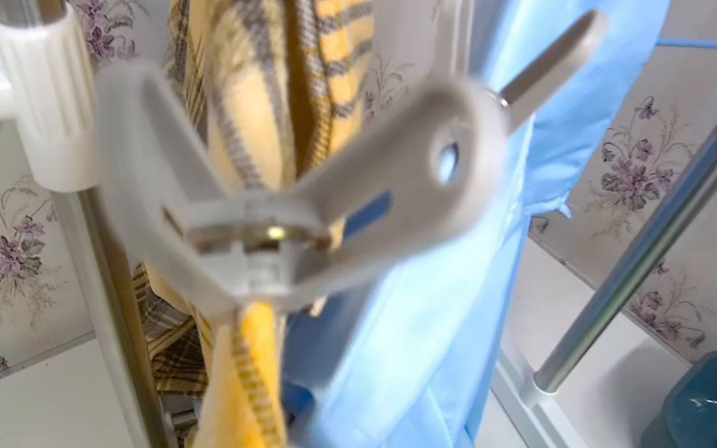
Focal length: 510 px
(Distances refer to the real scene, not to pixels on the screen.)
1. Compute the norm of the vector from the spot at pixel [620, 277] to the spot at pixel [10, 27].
That's roughly 41.2 cm.
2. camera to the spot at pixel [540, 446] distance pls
The depth is 51.0 cm.
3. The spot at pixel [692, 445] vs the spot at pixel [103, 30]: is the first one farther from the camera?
yes
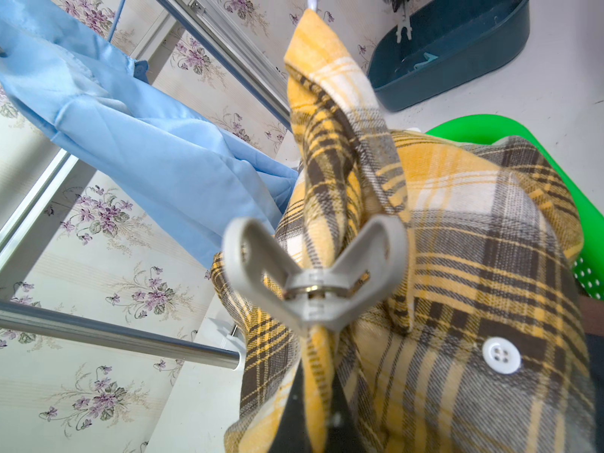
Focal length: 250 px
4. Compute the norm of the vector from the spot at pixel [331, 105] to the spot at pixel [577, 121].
That's roughly 32.6 cm.
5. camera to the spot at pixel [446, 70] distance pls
The depth is 36.5 cm.
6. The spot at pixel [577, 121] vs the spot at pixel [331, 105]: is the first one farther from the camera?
yes
